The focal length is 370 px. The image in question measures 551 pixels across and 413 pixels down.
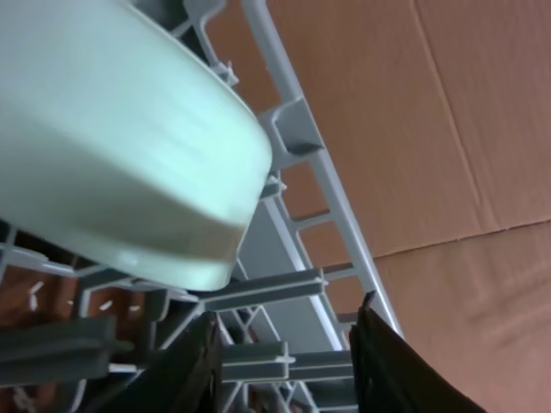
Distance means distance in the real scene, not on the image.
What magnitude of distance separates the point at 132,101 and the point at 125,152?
11 mm

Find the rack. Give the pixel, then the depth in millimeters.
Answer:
(296, 133), 215 millimeters

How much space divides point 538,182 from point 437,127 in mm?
81

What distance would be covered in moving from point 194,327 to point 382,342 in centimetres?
4.0

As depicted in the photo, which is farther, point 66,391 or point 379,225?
point 379,225

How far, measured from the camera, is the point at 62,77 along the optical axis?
0.076 metres

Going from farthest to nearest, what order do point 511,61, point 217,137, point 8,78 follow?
point 511,61
point 217,137
point 8,78

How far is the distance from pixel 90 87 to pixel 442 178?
26.8cm

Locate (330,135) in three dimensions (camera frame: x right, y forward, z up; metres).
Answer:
(0.045, 0.305, 0.058)

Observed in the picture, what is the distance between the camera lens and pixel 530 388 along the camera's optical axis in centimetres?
32.1

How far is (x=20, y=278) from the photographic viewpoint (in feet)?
0.511

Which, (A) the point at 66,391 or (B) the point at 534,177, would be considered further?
(B) the point at 534,177

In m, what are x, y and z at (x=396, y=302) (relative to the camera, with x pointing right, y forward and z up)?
(0.111, 0.341, -0.088)

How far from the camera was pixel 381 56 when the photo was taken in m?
0.271

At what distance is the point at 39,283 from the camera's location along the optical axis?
0.161m

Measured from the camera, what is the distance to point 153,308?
196mm

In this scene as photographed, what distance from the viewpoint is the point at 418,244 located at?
313mm

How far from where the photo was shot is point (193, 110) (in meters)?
0.091
